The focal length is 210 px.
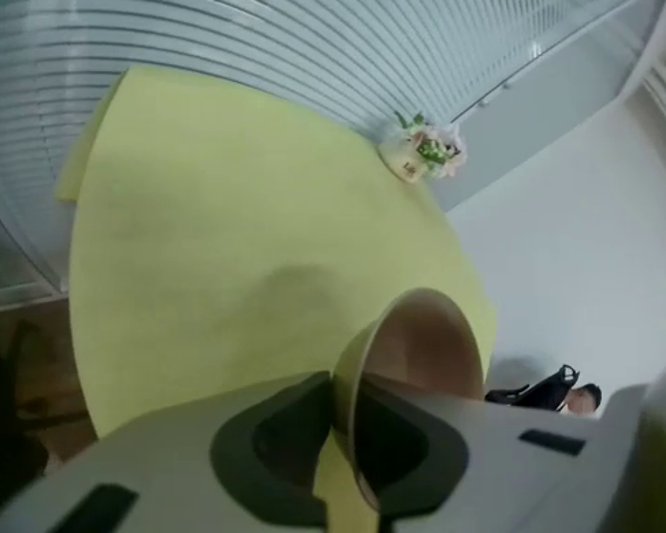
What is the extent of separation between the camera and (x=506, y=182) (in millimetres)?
1181

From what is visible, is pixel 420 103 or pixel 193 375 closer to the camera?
pixel 193 375

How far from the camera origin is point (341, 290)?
0.192 m

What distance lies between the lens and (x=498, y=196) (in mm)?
1233

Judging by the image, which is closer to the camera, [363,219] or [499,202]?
[363,219]

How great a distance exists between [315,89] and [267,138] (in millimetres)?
227

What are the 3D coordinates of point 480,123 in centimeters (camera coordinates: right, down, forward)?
(54.5, -53.4, 57.9)

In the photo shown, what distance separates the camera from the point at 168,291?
0.336ft

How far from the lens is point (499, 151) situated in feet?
2.713

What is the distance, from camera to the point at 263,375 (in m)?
0.116

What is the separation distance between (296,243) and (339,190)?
131 mm

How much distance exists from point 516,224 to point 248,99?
1734mm

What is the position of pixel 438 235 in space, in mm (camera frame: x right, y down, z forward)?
(258, -76, 471)

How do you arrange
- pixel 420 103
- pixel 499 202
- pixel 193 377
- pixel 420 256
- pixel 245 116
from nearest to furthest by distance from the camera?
pixel 193 377, pixel 245 116, pixel 420 256, pixel 420 103, pixel 499 202

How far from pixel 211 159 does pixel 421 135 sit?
419 mm

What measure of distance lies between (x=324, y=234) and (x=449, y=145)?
401 mm

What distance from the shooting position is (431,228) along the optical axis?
0.459m

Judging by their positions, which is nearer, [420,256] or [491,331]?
[420,256]

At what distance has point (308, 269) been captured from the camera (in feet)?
0.583

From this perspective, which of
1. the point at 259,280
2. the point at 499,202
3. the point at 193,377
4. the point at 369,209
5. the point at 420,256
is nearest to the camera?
the point at 193,377

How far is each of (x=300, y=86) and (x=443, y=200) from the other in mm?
1172

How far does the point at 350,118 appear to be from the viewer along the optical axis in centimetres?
43.5

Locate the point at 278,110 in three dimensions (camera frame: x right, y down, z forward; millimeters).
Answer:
(-87, -252, 281)
